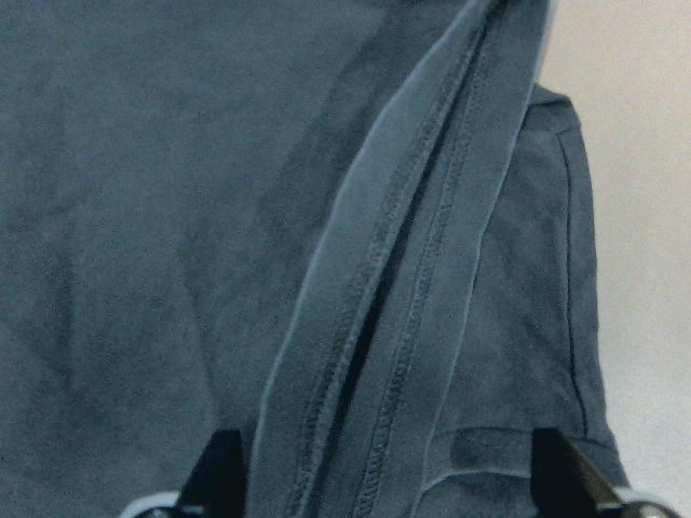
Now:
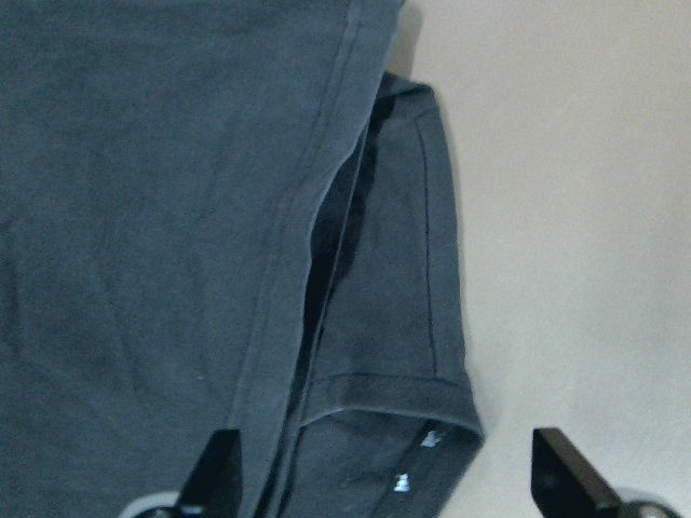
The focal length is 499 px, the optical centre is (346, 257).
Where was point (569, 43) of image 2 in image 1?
out of view
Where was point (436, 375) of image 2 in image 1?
[587, 434]
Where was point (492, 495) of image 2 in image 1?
out of view
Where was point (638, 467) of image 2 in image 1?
out of view
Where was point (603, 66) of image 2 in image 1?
out of view
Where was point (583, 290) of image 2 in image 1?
out of view
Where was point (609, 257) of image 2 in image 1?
out of view
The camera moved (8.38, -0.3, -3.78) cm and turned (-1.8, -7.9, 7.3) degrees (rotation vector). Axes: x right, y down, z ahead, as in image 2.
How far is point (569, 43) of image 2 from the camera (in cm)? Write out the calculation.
Match in image 1: out of view, so can't triangulate
Estimated depth ≈ 26.8 cm
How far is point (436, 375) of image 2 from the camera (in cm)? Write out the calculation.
Match in image 1: (587, 434)
Lens distortion: small
Corrected for the turn = (587, 434) rotated by (1.8, 7.9, -7.3) degrees = (697, 392)
Parallax in x = 697 - 436 = 261 px
Pixels from centre = 697 - 346 = 351 px
Depth = (focal length · move right - pixels from centre · move ahead) / parallax = (499 · 8.38 - 351 · (-3.78)) / 261 = (4181.62 - (-1326.78)) / 261 = 5508.4 / 261 = 21.1 cm
